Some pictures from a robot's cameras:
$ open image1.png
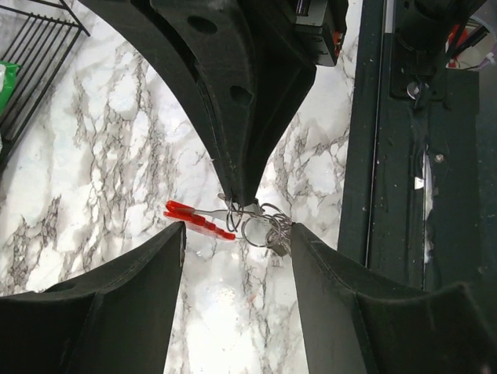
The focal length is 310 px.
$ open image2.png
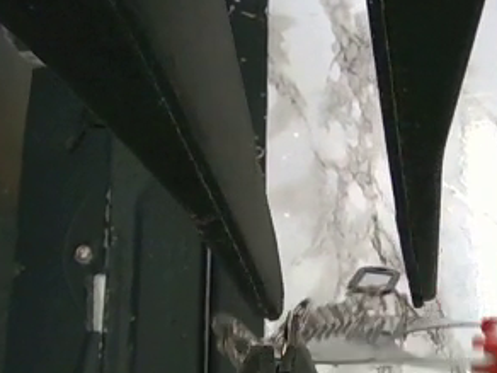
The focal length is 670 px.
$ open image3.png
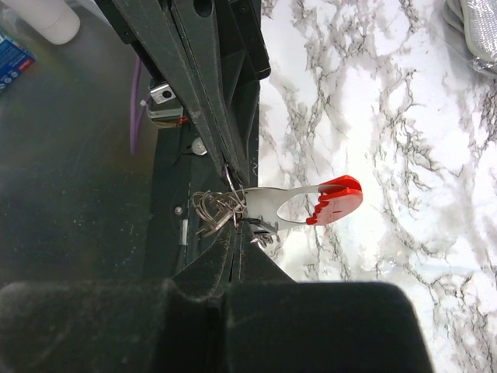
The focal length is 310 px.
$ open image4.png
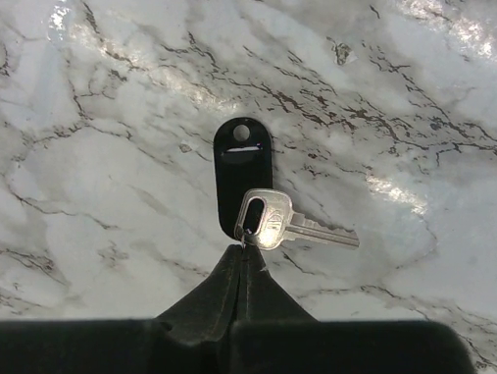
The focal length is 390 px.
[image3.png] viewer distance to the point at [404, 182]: 381 mm
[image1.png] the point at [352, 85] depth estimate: 431 mm
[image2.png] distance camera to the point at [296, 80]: 439 mm
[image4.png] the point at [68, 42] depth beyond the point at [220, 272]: 38 mm
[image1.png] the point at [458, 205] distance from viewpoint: 367 mm
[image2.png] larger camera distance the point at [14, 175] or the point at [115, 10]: the point at [14, 175]
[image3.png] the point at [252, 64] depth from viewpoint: 182 mm
